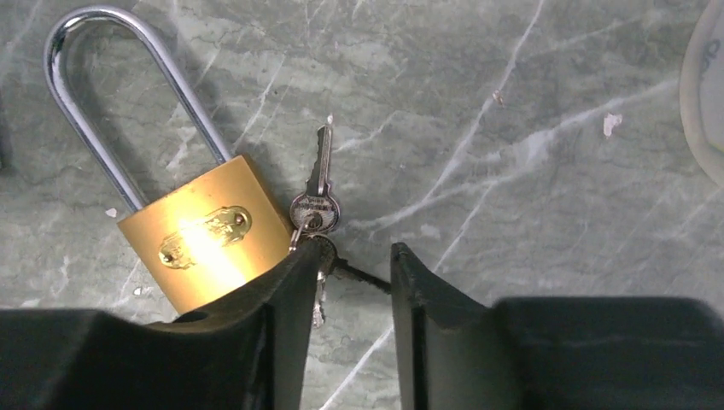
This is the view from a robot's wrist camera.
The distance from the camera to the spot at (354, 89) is 0.145 m.
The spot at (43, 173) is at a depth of 0.146 m.
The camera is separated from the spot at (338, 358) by 0.168 m.
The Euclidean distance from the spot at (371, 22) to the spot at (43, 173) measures 0.143 m.
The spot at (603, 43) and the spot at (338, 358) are 0.173 m apart.
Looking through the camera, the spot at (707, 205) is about 0.161 m away.
